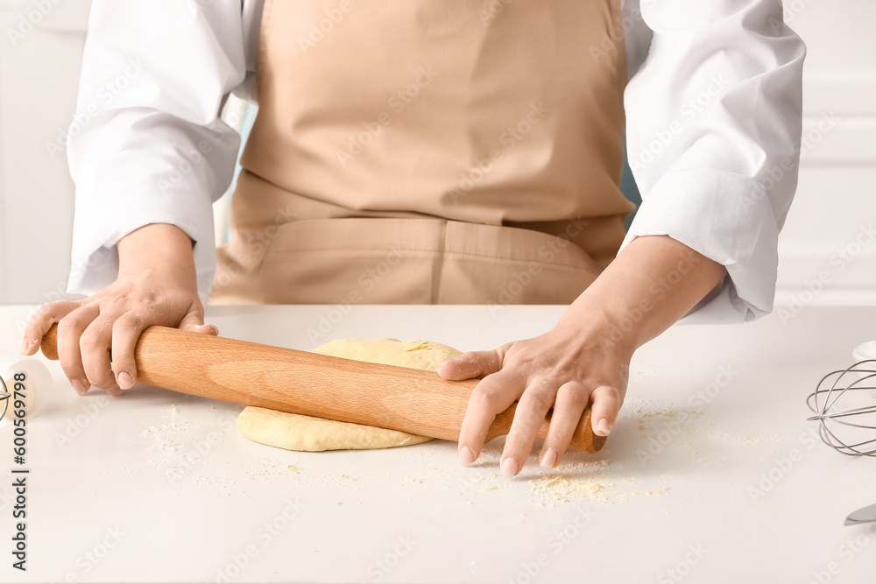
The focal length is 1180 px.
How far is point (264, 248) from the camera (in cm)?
118.2
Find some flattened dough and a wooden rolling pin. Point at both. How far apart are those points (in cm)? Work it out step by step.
Flattened dough: at (335, 430), depth ≈ 80.2 cm
Wooden rolling pin: at (313, 386), depth ≈ 81.1 cm
Offset in the image plane ≈ 3.3 cm
Depth offset = 81.1 - 80.2 = 0.9 cm
Total distance = √(offset in the image plane² + depth offset²) = √(3.3² + 0.9²) = 3.4 cm
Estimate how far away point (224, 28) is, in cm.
113.6
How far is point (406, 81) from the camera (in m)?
1.103
